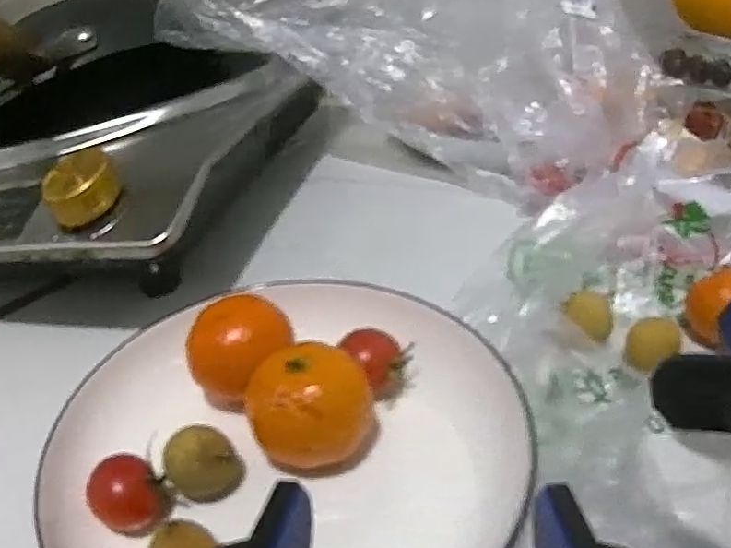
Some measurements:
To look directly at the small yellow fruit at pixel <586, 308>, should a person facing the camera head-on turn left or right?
left
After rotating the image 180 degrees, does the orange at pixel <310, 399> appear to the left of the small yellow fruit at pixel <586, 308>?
no
